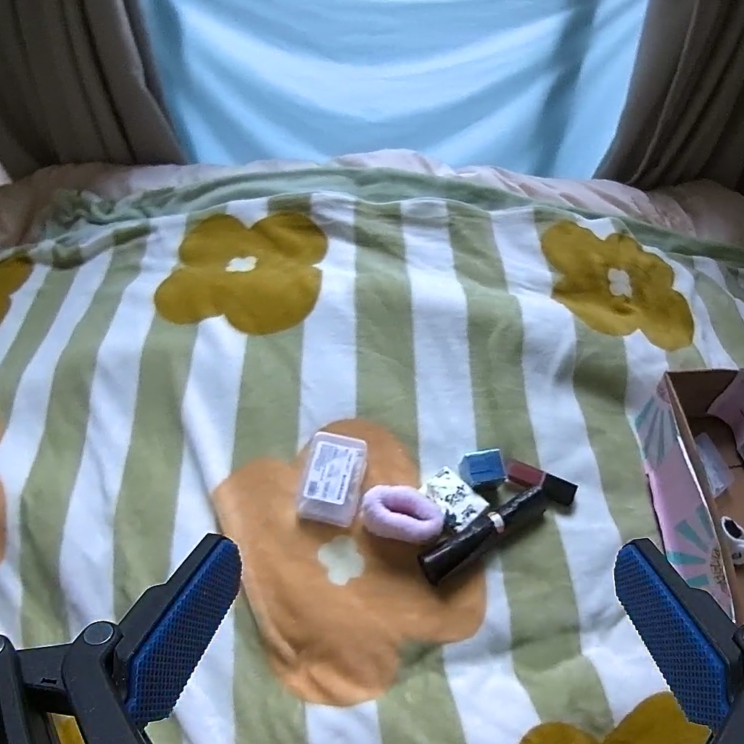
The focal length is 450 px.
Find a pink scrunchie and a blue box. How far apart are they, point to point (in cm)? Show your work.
Pink scrunchie: at (402, 514), depth ≈ 41.8 cm
Blue box: at (484, 468), depth ≈ 46.6 cm
Gap across the image ≈ 9.1 cm
Depth gap = 46.6 − 41.8 = 4.8 cm
Straight-line distance = √(gap across the image² + depth gap²) = √(9.1² + 4.8²) = 10.3 cm
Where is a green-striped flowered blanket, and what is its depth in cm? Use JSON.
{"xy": [125, 383], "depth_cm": 47.3}
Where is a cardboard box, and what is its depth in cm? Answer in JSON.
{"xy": [721, 452], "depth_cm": 51.8}
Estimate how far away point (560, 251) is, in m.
0.665
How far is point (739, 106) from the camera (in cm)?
69.9
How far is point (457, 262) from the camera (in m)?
0.642
